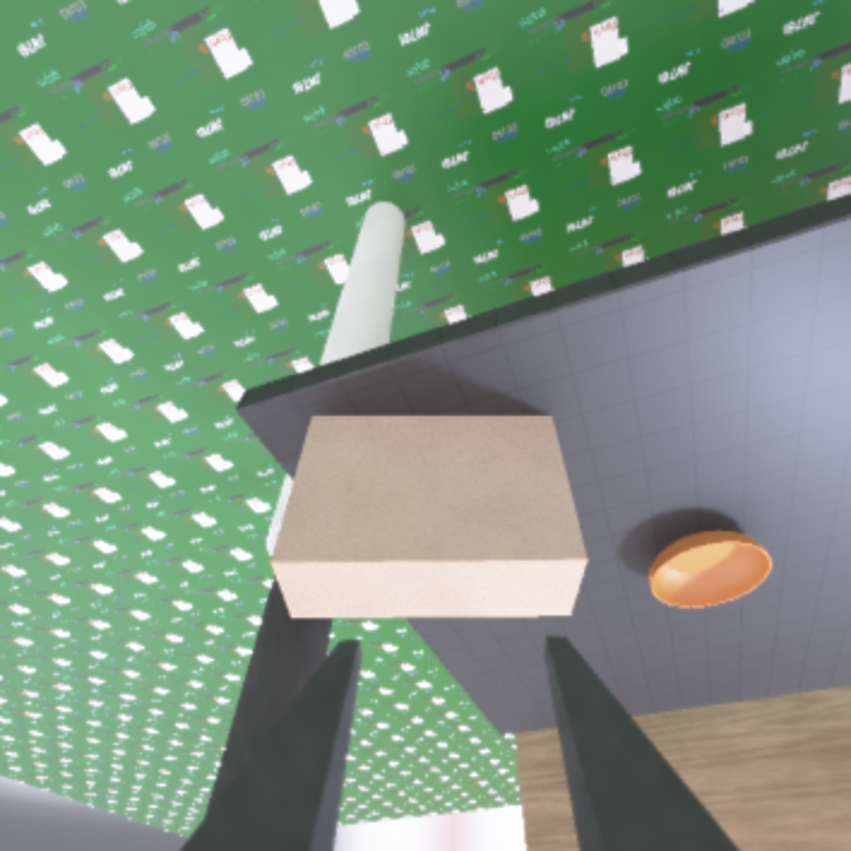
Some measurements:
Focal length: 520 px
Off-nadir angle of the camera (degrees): 41°
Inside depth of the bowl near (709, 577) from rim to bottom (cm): 3 cm
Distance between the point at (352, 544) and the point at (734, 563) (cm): 44 cm
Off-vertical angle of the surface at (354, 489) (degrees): 0°
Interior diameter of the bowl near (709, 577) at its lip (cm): 11 cm
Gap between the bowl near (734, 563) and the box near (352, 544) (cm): 16 cm
